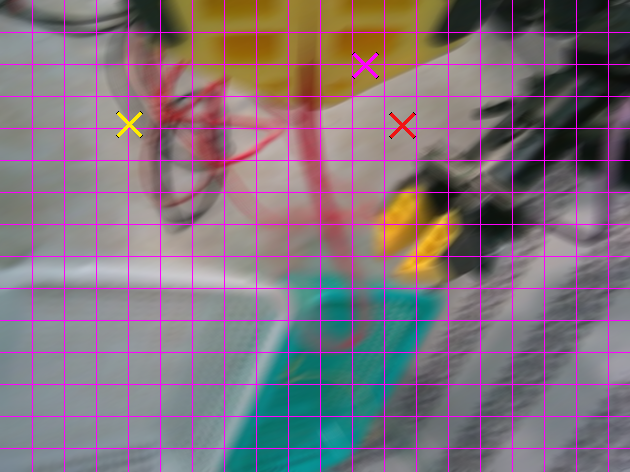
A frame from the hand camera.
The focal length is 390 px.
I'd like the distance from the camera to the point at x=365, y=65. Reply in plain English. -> 71 mm or so.
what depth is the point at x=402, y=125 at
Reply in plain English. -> About 511 mm.
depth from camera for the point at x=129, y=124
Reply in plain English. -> That's 338 mm.
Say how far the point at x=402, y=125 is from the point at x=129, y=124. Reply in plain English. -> approx 332 mm
